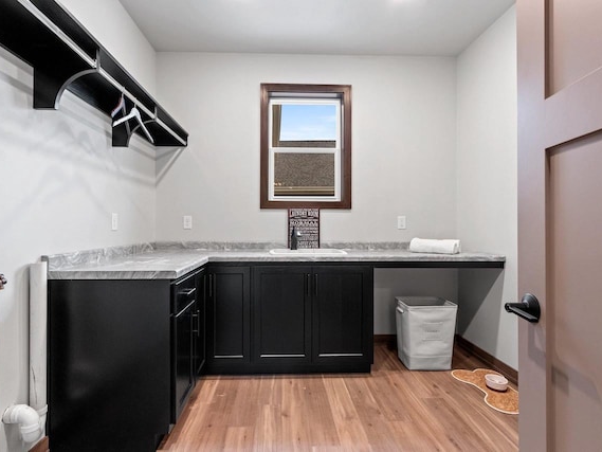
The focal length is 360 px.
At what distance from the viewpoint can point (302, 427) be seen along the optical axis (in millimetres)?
2003

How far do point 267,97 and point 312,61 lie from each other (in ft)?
1.78

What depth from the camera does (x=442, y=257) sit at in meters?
2.76

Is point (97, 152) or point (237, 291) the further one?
point (237, 291)

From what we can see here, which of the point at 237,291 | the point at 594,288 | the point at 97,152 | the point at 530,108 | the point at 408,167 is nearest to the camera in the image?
the point at 594,288

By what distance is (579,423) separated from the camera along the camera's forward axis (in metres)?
0.75

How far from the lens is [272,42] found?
3.14 metres

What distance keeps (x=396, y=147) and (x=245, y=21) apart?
169 cm

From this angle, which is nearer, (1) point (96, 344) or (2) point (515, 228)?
(1) point (96, 344)

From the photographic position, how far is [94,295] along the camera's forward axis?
5.63 feet

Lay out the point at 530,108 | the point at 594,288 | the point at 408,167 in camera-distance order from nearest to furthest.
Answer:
the point at 594,288
the point at 530,108
the point at 408,167

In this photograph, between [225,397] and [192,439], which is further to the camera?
[225,397]

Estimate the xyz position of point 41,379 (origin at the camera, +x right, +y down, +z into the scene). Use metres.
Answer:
(-1.20, 0.71, 1.64)

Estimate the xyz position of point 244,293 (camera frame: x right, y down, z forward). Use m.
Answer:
(-0.42, 0.50, 2.66)

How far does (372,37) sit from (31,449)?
3.53m

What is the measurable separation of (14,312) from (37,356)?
0.23m

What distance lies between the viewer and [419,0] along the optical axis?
103 inches

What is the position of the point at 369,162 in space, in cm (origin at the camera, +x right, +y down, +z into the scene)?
(64, -60, 341)

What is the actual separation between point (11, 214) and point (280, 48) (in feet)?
8.34

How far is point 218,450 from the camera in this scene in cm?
180

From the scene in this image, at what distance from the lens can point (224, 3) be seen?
8.49 feet

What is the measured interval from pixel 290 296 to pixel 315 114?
5.92ft

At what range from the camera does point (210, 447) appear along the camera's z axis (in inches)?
71.7
